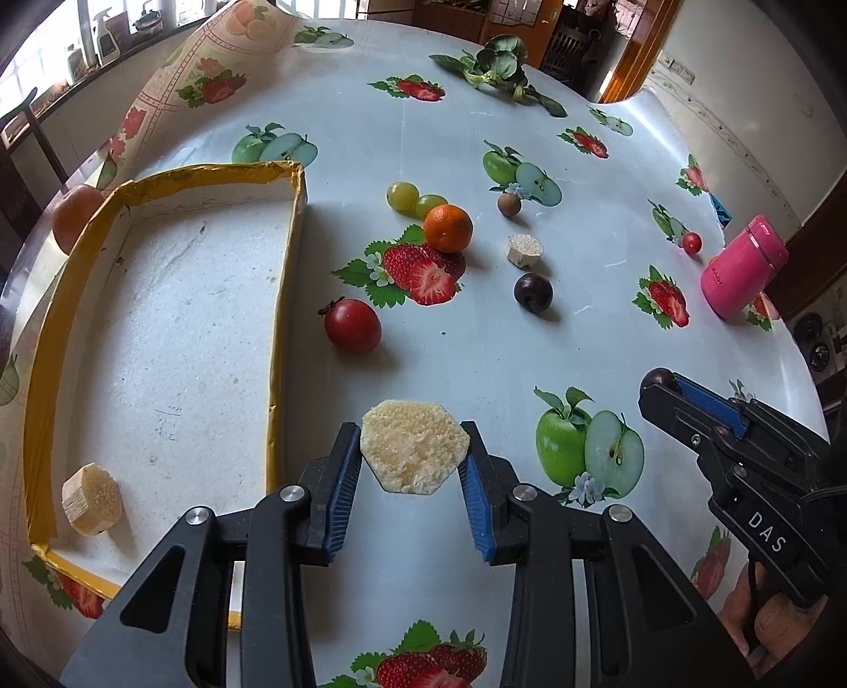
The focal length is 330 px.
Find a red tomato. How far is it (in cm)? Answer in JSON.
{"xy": [351, 323], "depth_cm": 17.6}
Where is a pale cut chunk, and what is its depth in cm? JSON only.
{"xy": [413, 443], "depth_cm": 9.9}
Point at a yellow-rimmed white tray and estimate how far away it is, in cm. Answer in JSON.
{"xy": [157, 378], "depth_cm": 16.5}
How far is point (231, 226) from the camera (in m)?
0.220
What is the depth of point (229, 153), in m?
0.252
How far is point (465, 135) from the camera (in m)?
0.294
